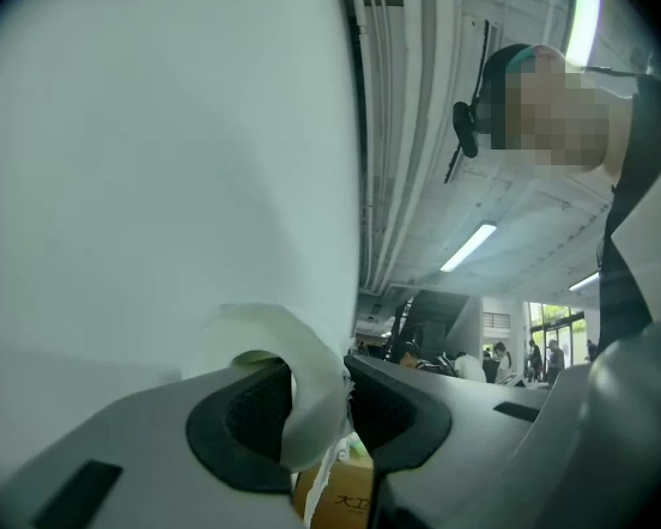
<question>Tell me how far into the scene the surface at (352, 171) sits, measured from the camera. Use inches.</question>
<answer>46.0 in</answer>
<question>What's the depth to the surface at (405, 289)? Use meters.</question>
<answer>4.077 m</answer>
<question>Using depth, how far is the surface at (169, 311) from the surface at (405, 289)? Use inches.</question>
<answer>174.1 in</answer>
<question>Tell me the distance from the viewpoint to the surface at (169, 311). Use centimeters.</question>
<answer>11.1 cm</answer>
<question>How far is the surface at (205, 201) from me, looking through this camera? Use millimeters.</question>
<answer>142 mm</answer>
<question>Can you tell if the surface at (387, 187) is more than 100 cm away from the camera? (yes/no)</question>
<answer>yes</answer>
